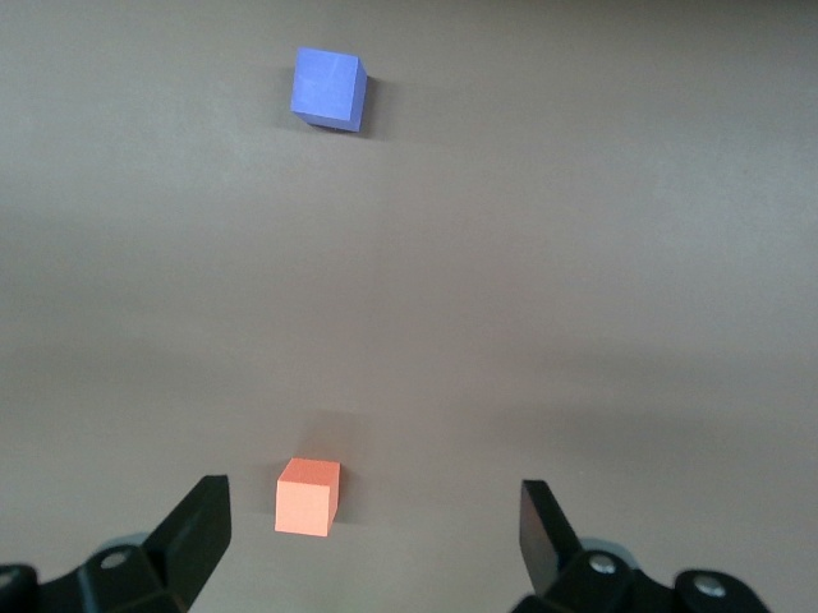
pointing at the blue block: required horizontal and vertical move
6.5 cm to the left and 24.3 cm up in the gripper frame.
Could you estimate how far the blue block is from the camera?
About 47.5 cm.
